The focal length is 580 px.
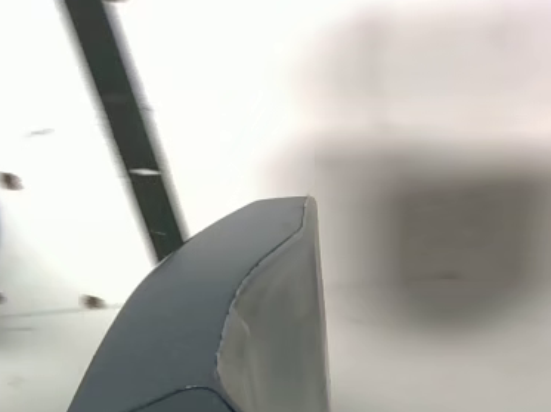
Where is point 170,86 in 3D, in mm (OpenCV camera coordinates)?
(-41, -47, 235)

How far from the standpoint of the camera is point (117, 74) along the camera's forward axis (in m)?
0.235

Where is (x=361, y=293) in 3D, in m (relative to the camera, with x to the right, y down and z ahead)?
(0.041, 0.042, 0.270)

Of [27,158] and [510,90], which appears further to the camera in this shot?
[27,158]

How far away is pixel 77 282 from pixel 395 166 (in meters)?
0.163

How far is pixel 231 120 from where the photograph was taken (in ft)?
0.782

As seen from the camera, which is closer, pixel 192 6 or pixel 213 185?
pixel 192 6

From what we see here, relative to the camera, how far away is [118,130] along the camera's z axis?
24.6cm

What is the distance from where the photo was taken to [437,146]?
233 millimetres

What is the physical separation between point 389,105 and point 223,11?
7.2 cm

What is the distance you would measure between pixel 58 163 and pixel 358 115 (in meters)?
0.130

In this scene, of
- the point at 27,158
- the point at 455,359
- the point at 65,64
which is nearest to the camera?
the point at 65,64

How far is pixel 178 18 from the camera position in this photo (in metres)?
0.223

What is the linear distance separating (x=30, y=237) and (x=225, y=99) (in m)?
0.118

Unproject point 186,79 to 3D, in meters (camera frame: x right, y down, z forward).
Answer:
(-0.034, -0.049, 0.233)

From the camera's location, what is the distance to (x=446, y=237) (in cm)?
25.1

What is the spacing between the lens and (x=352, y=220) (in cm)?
25.3

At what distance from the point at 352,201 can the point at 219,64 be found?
0.078 m

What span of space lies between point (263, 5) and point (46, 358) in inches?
8.57

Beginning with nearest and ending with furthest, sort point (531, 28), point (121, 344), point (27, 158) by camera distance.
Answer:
1. point (121, 344)
2. point (531, 28)
3. point (27, 158)

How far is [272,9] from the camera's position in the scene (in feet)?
0.712

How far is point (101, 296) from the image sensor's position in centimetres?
28.8
